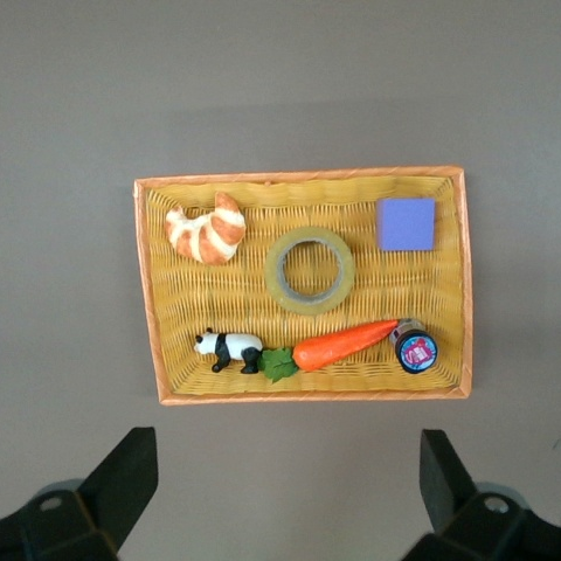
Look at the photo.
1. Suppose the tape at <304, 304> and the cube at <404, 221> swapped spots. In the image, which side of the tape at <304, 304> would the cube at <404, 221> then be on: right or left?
left
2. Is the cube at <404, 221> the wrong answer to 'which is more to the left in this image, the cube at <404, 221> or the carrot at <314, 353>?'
yes
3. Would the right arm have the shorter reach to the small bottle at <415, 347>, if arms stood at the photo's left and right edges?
yes
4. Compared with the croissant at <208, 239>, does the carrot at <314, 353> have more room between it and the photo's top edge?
yes
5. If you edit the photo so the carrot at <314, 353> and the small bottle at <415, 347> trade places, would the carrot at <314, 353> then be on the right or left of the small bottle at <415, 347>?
right
